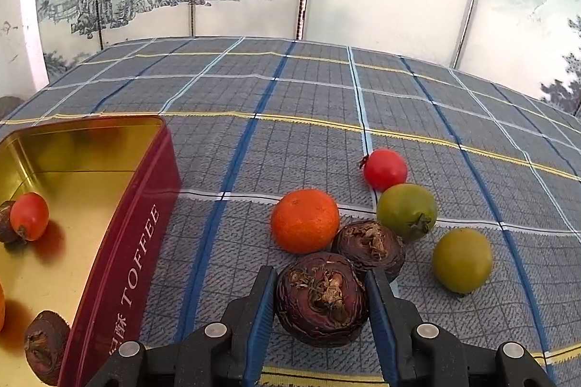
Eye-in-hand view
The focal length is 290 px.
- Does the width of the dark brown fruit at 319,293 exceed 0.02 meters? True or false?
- true
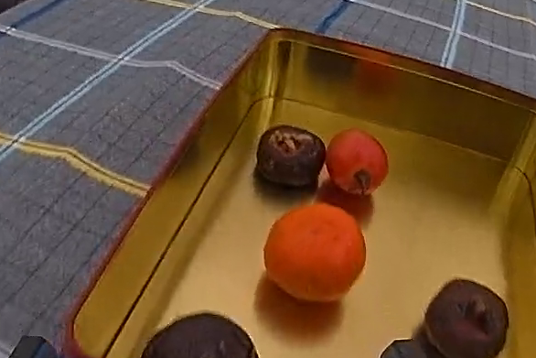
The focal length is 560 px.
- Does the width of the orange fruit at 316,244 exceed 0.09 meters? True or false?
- false
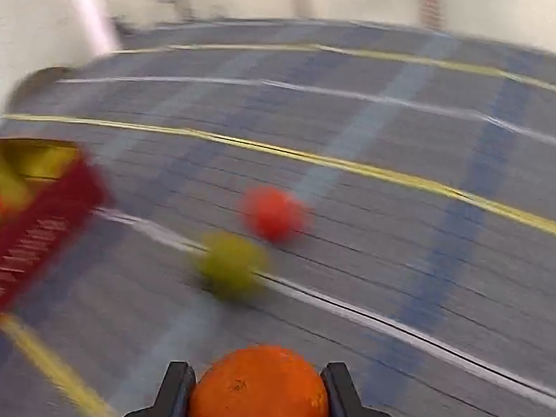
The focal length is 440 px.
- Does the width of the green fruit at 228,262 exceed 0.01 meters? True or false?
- true
